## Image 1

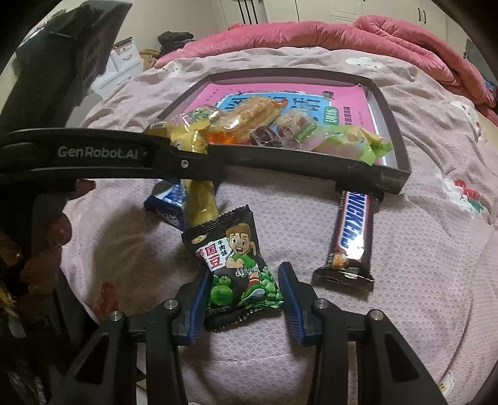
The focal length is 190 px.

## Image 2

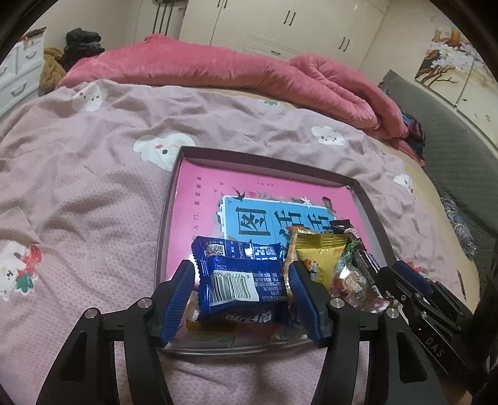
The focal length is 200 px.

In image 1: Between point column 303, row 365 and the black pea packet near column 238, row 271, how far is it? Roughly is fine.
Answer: 3 in
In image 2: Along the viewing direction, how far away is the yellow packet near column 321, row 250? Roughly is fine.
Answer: 5 in
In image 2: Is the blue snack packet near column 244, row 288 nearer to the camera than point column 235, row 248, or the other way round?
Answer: the blue snack packet near column 244, row 288
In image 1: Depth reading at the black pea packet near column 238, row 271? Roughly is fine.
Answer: 4 in
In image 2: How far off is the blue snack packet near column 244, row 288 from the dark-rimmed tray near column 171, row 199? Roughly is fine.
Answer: 5 in
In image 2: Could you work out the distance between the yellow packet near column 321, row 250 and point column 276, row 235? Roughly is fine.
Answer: 4 in
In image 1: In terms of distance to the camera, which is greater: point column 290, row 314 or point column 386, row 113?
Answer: point column 386, row 113
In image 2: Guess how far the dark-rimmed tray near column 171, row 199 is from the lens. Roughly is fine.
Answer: 8 in
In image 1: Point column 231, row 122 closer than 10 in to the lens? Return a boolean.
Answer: true
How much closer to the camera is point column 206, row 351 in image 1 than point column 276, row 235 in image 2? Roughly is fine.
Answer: 5 in
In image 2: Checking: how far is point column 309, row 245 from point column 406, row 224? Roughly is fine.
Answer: 15 in
